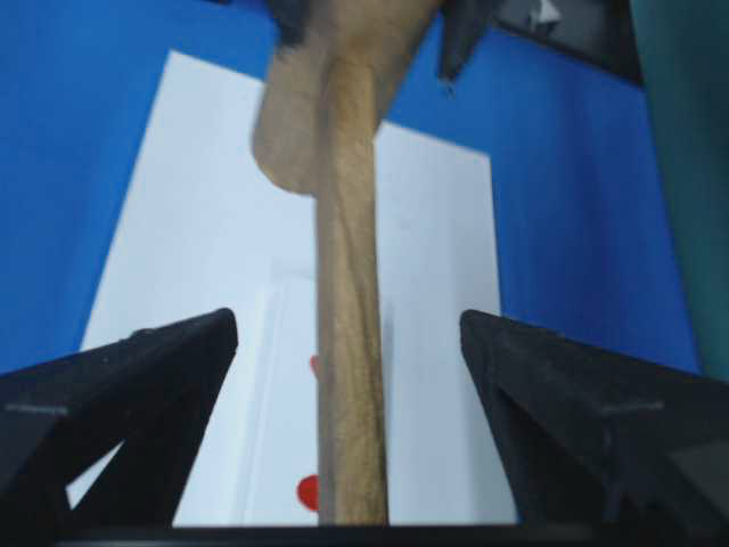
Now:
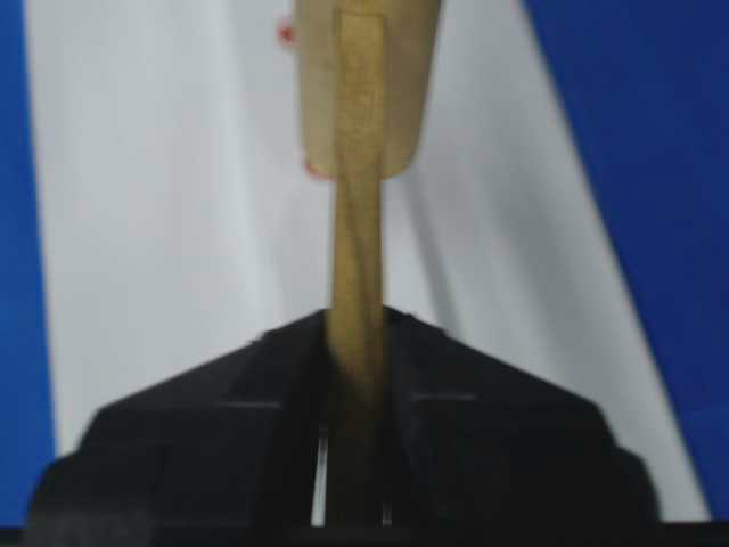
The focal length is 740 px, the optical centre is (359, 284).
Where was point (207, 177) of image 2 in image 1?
[211, 456]
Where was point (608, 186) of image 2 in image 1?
out of view
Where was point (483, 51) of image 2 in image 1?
[473, 417]
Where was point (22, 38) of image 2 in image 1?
[96, 262]
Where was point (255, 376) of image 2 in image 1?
on the gripper
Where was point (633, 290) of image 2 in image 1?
out of view
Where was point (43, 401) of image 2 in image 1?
out of view
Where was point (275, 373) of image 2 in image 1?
on the gripper
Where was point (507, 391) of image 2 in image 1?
on the gripper
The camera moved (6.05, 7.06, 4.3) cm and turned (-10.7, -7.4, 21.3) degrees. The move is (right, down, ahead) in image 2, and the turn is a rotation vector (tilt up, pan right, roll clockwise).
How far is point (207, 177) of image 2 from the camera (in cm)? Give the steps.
In image 1: (211, 456)
Lens distortion: small
Without the rotation = (211, 456) rotated by (10.7, 7.4, -21.3) degrees = (354, 339)
Parallax in y = 339 − 177 = 162 px
Pixels from centre = 339 − 284 = 55 px
Depth = (focal length × move down − pixels from centre × move ahead) ÷ parallax = (740 × 7.06 − 55 × 4.3) ÷ 162 = (5224.4 − 236.5) ÷ 162 = 4987.9 ÷ 162 = 30.8 cm
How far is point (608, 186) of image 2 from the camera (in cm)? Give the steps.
In image 1: out of view, so can't triangulate
Depth ≈ 31.9 cm
